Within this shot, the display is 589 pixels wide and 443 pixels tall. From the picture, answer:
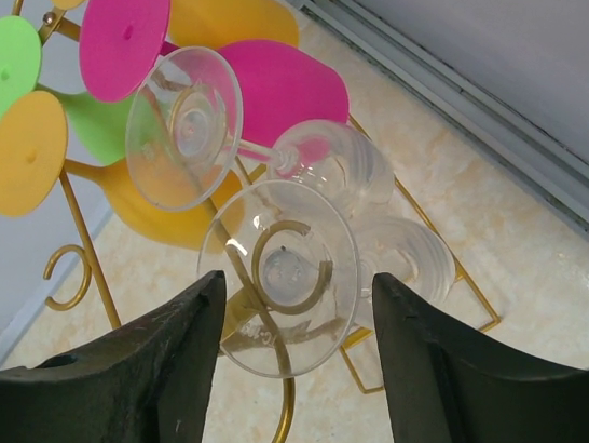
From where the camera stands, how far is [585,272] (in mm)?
380

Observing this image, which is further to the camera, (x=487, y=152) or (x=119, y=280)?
(x=119, y=280)

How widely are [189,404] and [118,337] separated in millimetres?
27

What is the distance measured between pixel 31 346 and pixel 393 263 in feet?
2.60

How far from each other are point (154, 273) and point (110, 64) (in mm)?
484

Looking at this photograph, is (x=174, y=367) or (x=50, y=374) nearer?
(x=50, y=374)

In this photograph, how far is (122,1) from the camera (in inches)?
8.34

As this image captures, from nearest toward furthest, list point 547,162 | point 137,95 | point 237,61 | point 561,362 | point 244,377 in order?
point 137,95, point 237,61, point 561,362, point 547,162, point 244,377

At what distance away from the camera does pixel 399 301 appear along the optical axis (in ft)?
0.36

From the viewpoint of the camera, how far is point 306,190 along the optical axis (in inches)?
5.73

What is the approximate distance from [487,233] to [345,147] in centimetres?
24.0

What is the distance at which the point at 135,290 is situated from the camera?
0.67 metres

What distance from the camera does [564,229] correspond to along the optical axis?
0.39 meters

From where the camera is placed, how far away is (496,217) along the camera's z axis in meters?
0.42

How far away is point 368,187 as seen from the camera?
0.889 ft

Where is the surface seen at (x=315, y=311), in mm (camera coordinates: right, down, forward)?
(7, 32, 148)

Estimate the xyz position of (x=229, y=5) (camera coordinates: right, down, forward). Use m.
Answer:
(-0.046, -0.153, 0.300)

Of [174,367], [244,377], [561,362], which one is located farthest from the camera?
[244,377]

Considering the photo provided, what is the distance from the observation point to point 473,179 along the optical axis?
44.0cm

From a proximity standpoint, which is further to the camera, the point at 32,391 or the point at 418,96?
the point at 418,96

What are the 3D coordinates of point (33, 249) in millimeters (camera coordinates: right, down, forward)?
(-437, 46, 721)

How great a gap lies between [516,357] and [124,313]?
0.69m

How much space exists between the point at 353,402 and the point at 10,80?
433mm
